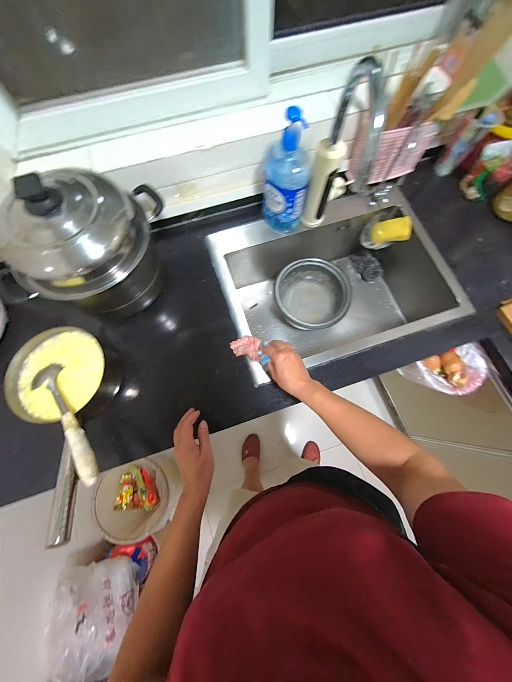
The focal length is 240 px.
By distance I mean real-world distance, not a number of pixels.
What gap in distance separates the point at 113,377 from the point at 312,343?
576mm

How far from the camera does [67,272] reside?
0.467m

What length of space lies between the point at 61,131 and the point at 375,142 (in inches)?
25.21

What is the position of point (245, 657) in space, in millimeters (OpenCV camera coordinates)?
(-8, 241, 185)

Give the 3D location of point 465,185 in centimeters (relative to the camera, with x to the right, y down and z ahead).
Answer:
(59.9, -44.5, 69.5)

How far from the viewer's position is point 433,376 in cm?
63.4

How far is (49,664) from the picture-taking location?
63.1cm

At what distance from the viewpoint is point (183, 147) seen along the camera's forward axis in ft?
1.951

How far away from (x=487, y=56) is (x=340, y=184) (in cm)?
31.1

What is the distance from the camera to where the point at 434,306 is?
765 millimetres

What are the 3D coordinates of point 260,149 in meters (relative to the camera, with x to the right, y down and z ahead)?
(0.012, -0.477, 0.605)

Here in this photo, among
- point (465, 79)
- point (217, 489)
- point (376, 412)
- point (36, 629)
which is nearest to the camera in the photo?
point (465, 79)

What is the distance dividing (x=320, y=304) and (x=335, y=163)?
1.251 feet

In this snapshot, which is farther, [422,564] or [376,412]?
[376,412]

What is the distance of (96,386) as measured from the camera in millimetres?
489

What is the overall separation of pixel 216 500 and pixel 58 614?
1.925 ft

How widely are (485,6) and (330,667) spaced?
3.527 ft

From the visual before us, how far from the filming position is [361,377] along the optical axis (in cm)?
59.8

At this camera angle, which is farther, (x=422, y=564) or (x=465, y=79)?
(x=465, y=79)

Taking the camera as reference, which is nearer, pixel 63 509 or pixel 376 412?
pixel 63 509

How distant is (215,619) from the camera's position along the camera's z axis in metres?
0.213

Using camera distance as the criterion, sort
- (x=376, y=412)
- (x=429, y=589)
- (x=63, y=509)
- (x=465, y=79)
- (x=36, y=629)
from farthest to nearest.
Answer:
(x=376, y=412)
(x=36, y=629)
(x=465, y=79)
(x=63, y=509)
(x=429, y=589)

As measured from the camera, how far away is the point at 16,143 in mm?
515
